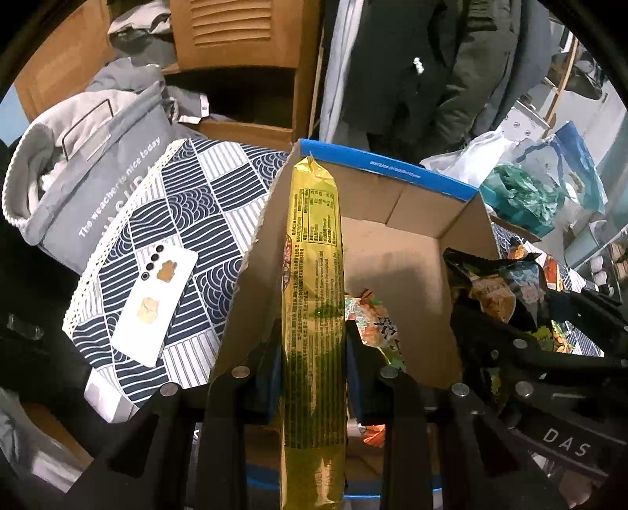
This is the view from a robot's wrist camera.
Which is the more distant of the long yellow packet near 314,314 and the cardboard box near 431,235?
the cardboard box

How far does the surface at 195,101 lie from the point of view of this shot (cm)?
60.3cm

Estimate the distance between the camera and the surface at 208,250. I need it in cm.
29.1cm

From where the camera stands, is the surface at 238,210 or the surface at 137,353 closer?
the surface at 137,353

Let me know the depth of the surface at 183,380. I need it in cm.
21.4cm

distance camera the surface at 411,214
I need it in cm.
29.3cm

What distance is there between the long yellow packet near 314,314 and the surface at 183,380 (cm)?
20.8cm

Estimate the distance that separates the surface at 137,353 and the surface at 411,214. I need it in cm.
38.4cm

